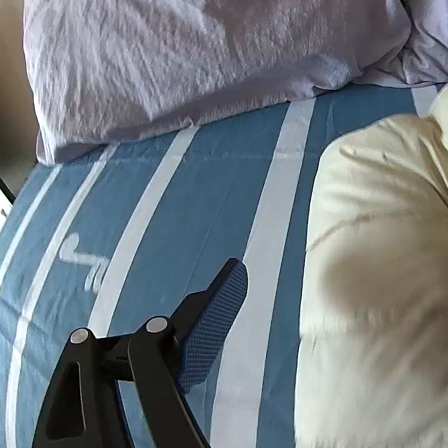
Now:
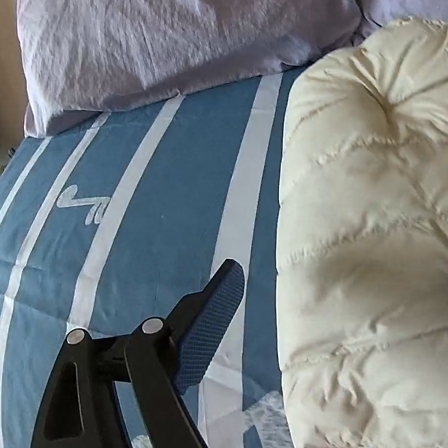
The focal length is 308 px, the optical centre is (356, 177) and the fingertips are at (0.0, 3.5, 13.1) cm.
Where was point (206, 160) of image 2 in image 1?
[216, 225]
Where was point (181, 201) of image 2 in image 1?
[184, 282]
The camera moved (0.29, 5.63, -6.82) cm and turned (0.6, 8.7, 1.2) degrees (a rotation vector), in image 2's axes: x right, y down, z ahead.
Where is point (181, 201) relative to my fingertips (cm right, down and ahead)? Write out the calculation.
In image 1: (184, 282)
Lens distortion: too large to triangulate
Estimated depth ≈ 22.7 cm
Right of the camera ≈ -14.6 cm
Down from the camera ≈ 2.0 cm
Offset = (right, down, depth) − fingertips = (-14.6, 2.0, 22.7) − (0.0, 3.5, 13.1) = (-14.6, -1.5, 9.6) cm
If I closed now, would that point be between the fingertips? no
